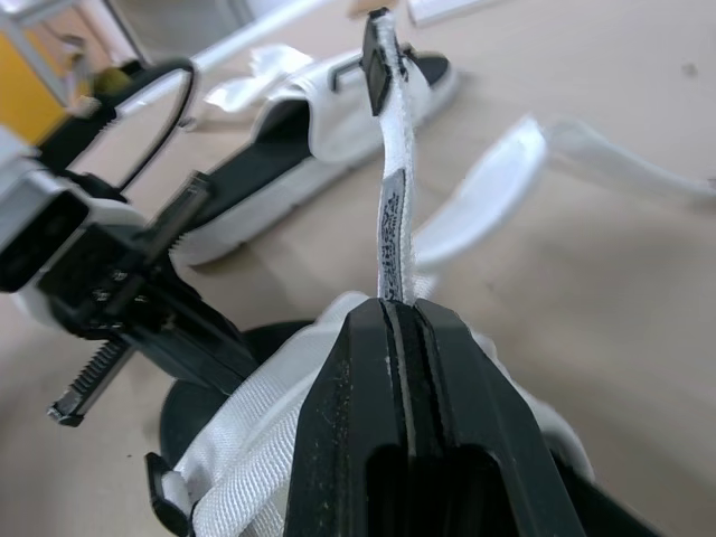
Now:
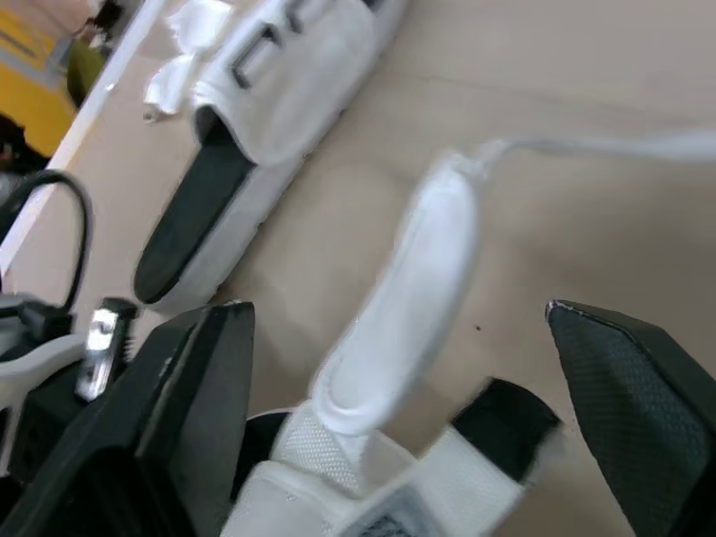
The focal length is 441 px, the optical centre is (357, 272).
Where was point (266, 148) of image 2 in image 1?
[326, 146]
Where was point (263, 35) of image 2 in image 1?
[358, 63]
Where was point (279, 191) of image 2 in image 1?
[319, 186]
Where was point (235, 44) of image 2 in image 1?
[336, 61]
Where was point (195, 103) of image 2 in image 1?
[285, 91]
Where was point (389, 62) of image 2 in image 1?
[433, 126]
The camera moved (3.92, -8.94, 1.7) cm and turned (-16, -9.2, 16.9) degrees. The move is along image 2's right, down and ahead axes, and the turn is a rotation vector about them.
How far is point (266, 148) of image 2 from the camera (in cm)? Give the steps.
Same point in image 1: (326, 146)
Lens distortion: small
Without the rotation = (326, 146) rotated by (16, 9.2, -16.9) degrees = (338, 6)
Shift in y = 6 - 148 = -142 px
Pixels from centre = 6 - 272 = -266 px
Depth = (focal length * move down - pixels from centre * move ahead) / shift = (441 * (-8.94) - (-266) * 1.7) / (-142) = (-3942.54 - (-452.2)) / (-142) = -3490.34 / (-142) = 24.6 cm
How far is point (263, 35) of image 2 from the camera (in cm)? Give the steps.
Same point in image 1: (358, 63)
Lens distortion: small
Without the rotation = (358, 63) rotated by (16, 9.2, -16.9) degrees = (342, -115)
Shift in y = -115 - 35 = -150 px
Pixels from centre = -115 - 272 = -387 px
Depth = (focal length * move down - pixels from centre * move ahead) / shift = (441 * (-8.94) - (-387) * 1.7) / (-150) = (-3942.54 - (-657.9)) / (-150) = -3284.64 / (-150) = 21.9 cm
